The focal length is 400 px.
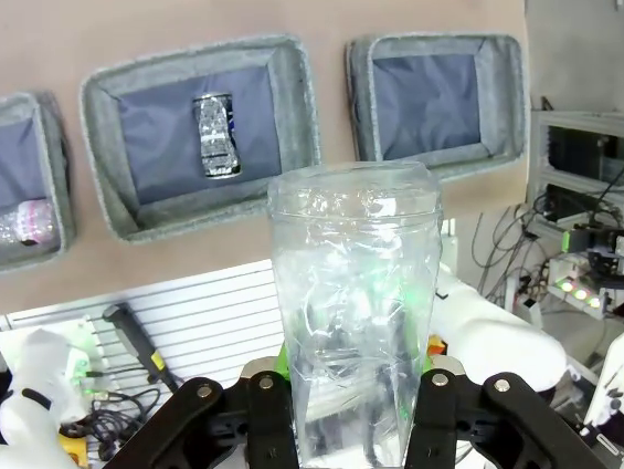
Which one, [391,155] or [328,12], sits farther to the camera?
[391,155]

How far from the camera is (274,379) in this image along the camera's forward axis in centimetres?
11.0

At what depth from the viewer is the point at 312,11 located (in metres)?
0.52

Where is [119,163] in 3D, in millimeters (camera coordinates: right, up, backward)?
(-261, 95, -496)

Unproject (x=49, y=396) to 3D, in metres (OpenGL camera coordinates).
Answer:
(-0.458, -0.280, -0.551)

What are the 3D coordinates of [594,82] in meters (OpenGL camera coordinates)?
(1.671, 0.902, -1.840)

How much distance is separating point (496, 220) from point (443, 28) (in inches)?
57.81

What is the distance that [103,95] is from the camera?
1.498ft

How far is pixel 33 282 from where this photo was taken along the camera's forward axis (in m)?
0.52

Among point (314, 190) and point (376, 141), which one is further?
point (376, 141)

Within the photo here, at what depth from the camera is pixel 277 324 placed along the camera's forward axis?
32.75 inches

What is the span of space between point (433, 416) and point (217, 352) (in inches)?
30.73

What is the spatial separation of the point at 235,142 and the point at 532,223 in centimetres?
170.3

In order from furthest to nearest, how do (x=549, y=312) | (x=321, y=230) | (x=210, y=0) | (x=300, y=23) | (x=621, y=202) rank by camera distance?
1. (x=549, y=312)
2. (x=621, y=202)
3. (x=300, y=23)
4. (x=210, y=0)
5. (x=321, y=230)

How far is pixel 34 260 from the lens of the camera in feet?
1.47

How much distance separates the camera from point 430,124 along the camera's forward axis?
2.044 ft

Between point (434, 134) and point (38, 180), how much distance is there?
2.035 ft

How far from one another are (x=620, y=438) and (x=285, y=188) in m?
2.42

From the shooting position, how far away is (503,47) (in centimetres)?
56.6

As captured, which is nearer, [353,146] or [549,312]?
[353,146]

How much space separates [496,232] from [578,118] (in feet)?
2.33

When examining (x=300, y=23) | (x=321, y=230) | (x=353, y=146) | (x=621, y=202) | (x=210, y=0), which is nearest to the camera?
(x=321, y=230)

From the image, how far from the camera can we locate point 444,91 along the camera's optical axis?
61.1cm
